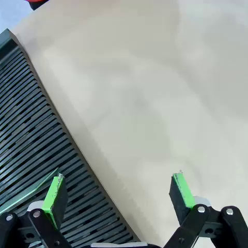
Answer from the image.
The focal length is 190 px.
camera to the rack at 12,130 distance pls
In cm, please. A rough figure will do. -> 24 cm.
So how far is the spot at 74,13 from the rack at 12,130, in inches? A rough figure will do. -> 9 in.
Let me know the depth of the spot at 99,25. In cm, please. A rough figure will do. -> 27 cm.
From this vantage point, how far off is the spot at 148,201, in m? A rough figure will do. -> 0.23 m.
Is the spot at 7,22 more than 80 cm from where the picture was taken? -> Yes.
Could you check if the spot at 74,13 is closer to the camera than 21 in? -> Yes.
